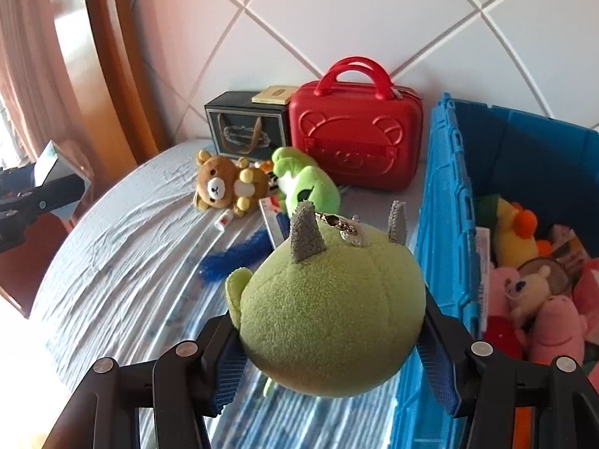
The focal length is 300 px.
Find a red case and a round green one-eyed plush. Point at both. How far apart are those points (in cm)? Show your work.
Red case: at (361, 132), depth ≈ 62.5 cm
Round green one-eyed plush: at (328, 316), depth ≈ 7.5 cm
Offset across the image ≈ 20.0 cm
Depth offset = 62.5 - 7.5 = 55.0 cm
Straight-line distance = √(offset across the image² + depth offset²) = √(20.0² + 55.0²) = 58.5 cm
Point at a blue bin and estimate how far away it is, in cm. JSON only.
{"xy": [587, 181], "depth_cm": 43.4}
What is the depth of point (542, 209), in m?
0.502
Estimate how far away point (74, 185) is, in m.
0.150
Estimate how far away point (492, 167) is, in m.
0.487
